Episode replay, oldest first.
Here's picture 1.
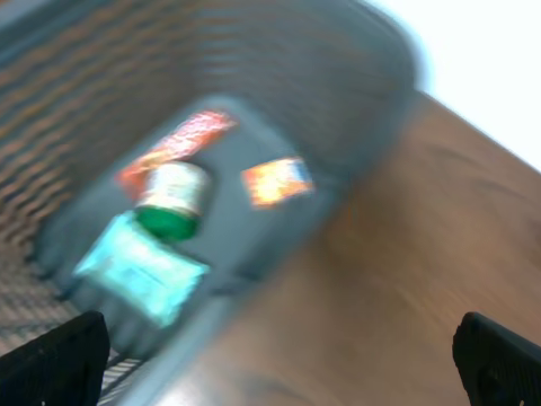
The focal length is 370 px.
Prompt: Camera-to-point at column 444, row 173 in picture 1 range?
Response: Roughly 0.596 m

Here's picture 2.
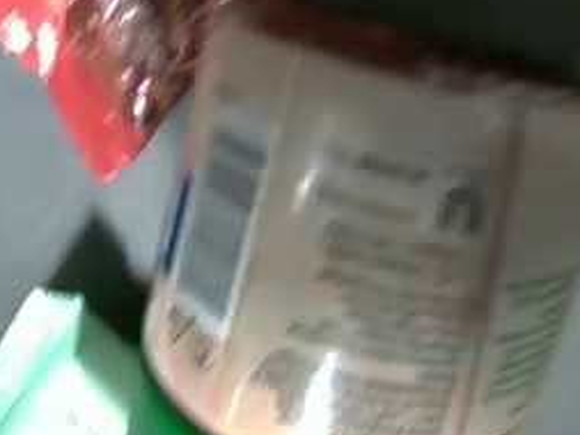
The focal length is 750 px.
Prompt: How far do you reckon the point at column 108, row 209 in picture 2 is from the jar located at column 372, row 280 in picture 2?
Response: Roughly 0.087 m

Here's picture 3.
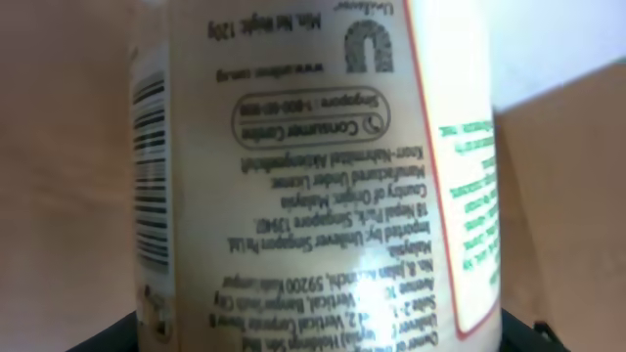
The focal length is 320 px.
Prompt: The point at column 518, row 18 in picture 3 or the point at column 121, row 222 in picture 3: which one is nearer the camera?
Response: The point at column 121, row 222 in picture 3

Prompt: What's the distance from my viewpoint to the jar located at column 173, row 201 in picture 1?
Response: Roughly 0.435 m

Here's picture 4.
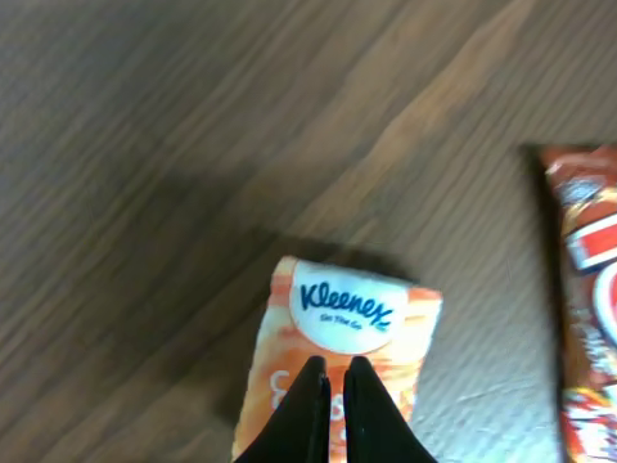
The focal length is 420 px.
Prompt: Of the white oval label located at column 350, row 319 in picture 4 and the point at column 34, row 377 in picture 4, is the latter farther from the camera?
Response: Yes

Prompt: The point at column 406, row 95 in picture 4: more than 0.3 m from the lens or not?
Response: No

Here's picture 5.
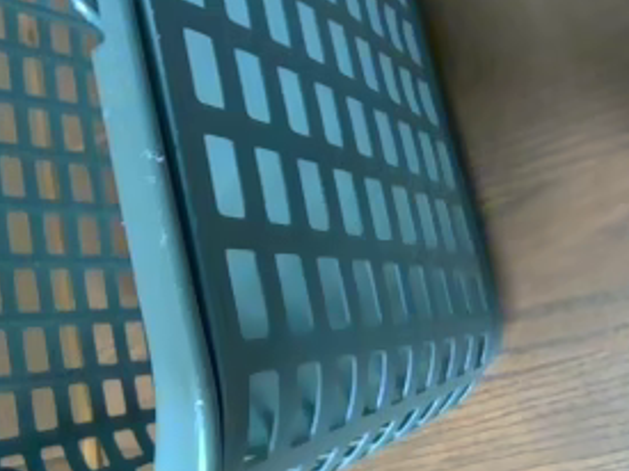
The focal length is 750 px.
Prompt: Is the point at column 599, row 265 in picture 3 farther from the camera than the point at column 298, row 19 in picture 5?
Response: Yes

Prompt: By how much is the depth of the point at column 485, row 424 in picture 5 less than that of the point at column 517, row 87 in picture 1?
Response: 0.137 m

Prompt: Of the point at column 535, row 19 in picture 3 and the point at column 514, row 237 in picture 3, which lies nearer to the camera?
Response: The point at column 535, row 19 in picture 3

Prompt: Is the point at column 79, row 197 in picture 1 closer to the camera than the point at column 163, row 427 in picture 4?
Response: No

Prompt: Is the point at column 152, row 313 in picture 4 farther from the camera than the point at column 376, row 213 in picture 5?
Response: No

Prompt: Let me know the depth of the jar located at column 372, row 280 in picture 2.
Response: Roughly 0.094 m

